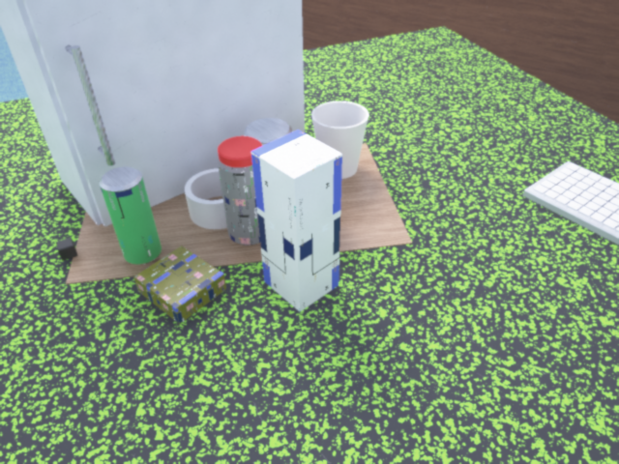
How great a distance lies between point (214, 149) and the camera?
851 mm

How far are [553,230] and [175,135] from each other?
0.586m

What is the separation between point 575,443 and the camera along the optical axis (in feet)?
1.723

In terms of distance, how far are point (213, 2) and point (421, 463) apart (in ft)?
2.082

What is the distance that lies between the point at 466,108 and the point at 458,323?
1.911 ft

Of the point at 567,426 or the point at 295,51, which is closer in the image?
the point at 567,426

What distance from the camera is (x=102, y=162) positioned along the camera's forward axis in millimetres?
736

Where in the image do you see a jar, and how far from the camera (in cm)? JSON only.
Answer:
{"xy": [239, 188], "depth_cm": 68.6}

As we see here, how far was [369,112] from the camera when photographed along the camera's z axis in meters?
1.069

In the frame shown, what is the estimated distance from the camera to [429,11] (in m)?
2.906

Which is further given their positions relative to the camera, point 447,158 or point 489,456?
point 447,158

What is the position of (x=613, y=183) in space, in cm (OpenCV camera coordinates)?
(49.2, -7.9, 84.2)

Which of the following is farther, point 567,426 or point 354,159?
point 354,159

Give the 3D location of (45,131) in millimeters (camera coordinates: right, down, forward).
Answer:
(-408, -155, 806)

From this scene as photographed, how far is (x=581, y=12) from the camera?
2.508 m

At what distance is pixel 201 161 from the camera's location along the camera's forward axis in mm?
848

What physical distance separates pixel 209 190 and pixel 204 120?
11.1 centimetres

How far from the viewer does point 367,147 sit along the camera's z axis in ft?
3.152
